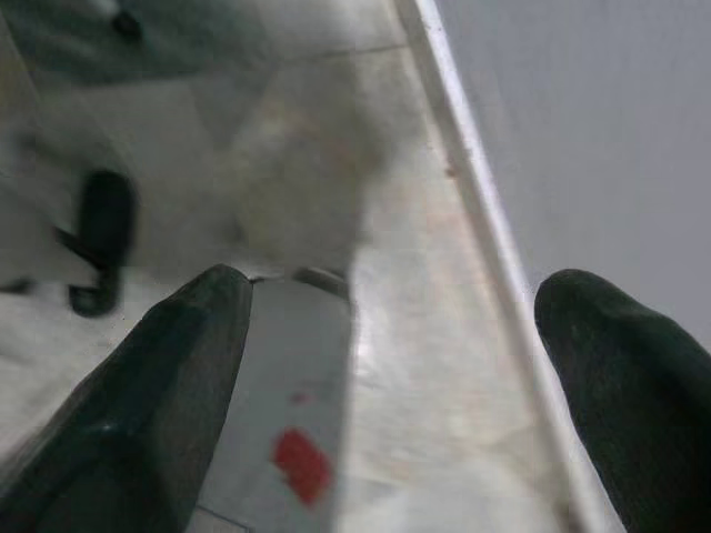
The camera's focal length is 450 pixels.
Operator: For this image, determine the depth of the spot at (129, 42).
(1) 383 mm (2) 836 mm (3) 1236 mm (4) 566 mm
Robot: 4
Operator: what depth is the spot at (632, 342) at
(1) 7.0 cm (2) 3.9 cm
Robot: 1
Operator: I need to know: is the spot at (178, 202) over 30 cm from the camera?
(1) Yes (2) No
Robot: 1
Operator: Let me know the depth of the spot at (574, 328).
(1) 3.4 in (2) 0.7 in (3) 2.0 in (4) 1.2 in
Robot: 1
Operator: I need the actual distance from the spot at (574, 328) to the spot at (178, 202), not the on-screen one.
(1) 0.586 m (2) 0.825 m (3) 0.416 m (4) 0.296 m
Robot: 1
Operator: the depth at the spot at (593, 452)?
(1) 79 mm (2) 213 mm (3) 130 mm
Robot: 1
